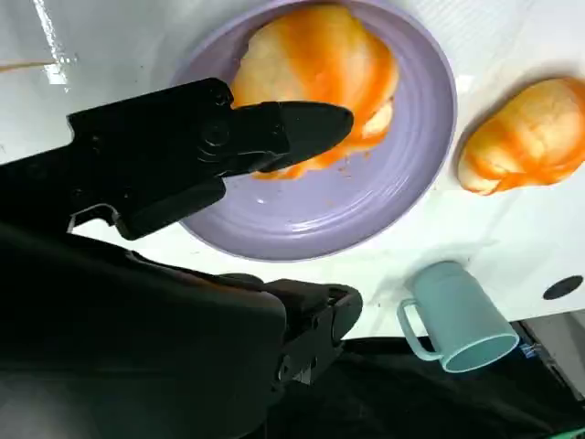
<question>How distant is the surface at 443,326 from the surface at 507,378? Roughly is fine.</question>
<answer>The distance from the surface at 507,378 to the surface at 443,326 is 0.60 m.</answer>
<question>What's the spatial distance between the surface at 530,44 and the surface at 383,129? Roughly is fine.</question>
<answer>In the real scene, the surface at 530,44 and the surface at 383,129 are separated by 0.12 m, point to point.</answer>
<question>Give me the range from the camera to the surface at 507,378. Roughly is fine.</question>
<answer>By my estimate, the surface at 507,378 is 0.79 m from the camera.</answer>
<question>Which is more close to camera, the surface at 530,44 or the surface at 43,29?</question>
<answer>Looking at the surface at 530,44 and the surface at 43,29, what sits nearer the lens is the surface at 43,29.</answer>
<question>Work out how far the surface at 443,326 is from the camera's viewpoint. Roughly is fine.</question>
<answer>The surface at 443,326 lies at roughly 0.35 m from the camera.</answer>
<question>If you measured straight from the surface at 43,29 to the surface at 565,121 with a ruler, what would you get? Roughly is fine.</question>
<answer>The distance separating the surface at 43,29 and the surface at 565,121 is roughly 0.31 m.</answer>
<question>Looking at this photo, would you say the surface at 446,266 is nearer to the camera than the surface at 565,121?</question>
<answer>No</answer>
